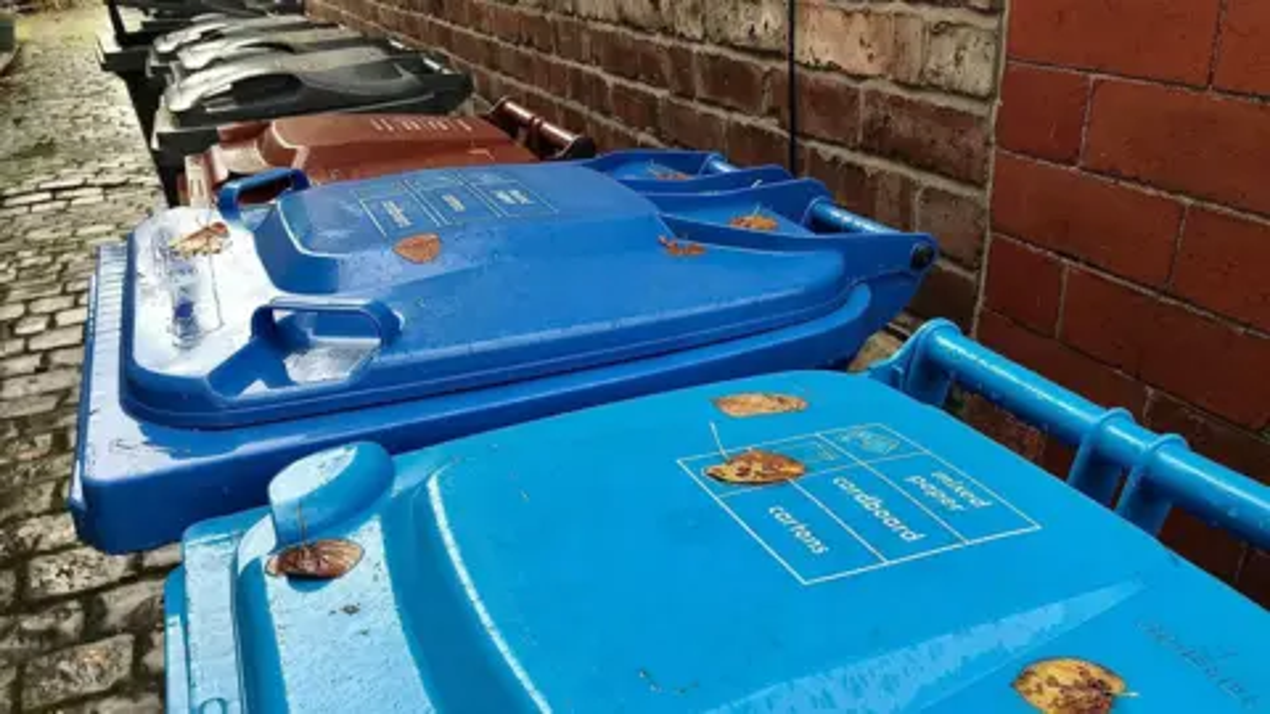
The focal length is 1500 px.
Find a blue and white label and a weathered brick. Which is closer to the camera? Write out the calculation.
Blue and white label: at (861, 503), depth ≈ 99.1 cm
Weathered brick: at (1086, 218), depth ≈ 144.7 cm
Compare the depths: 99.1 < 144.7
Closer to the camera: blue and white label
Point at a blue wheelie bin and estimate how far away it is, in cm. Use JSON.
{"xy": [445, 313], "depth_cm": 123.2}
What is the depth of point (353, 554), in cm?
101.8
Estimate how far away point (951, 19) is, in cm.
156.0
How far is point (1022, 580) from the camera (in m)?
0.94
